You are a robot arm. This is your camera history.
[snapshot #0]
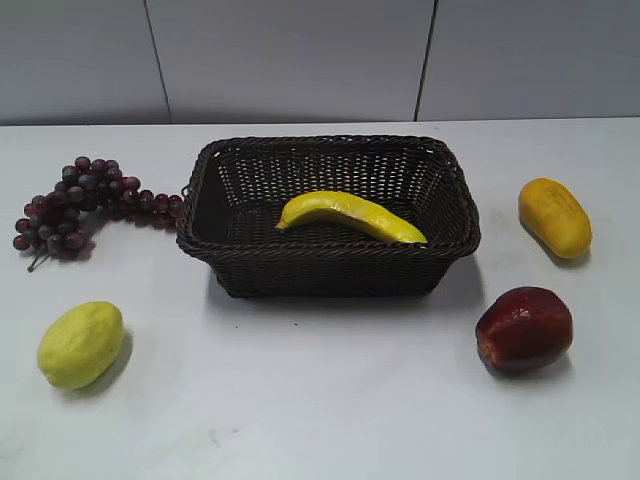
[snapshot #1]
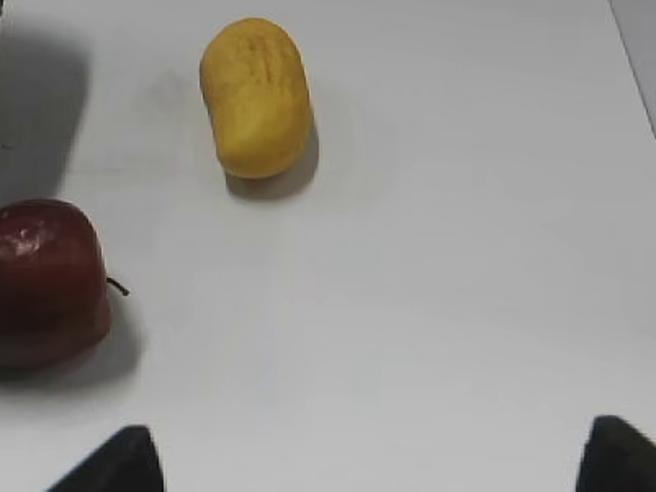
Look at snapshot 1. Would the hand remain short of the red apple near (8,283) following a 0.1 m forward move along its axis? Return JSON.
{"result": true}
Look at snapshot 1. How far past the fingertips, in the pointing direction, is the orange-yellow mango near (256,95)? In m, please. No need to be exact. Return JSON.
{"result_m": 0.39}
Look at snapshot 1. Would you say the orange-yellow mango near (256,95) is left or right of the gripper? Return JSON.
{"result": "left"}
